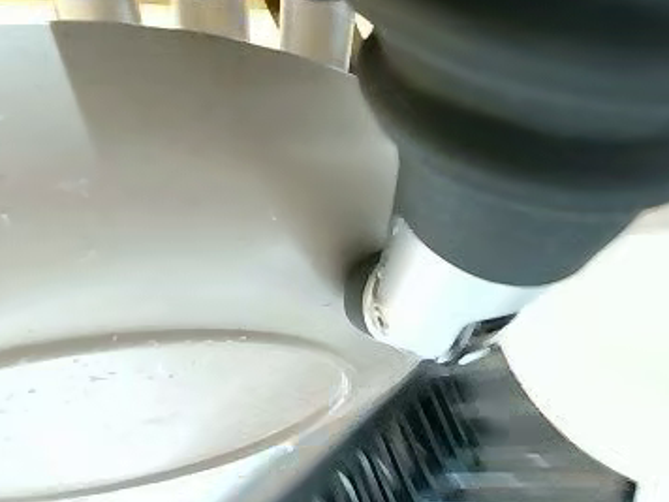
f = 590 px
the spot at pixel (x=233, y=123) distance to camera: 8.6 cm.
the spot at pixel (x=542, y=115) distance to camera: 6.0 cm.
the spot at pixel (x=245, y=326) distance to camera: 9.8 cm.
the spot at pixel (x=183, y=230) distance to camera: 8.6 cm.
